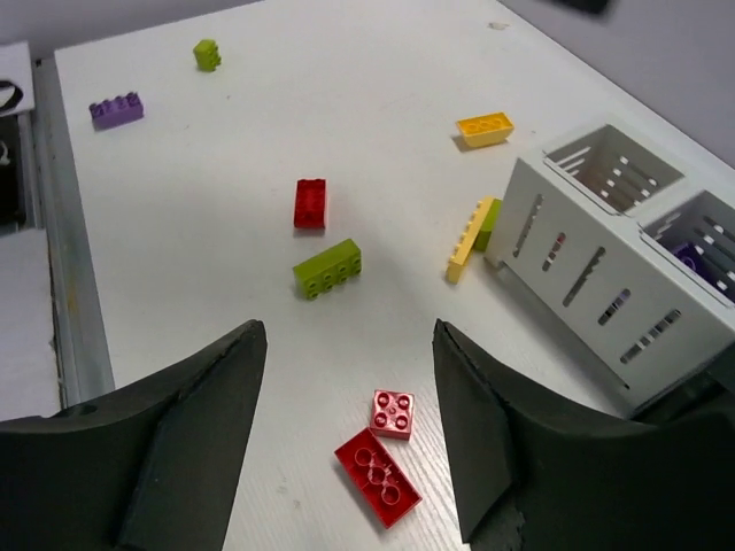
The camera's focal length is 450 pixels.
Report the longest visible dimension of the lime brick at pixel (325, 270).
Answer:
around 6.5 centimetres
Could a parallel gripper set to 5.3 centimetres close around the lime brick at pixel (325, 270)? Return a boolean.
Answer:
true
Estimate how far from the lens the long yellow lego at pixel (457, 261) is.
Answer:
around 41.6 centimetres
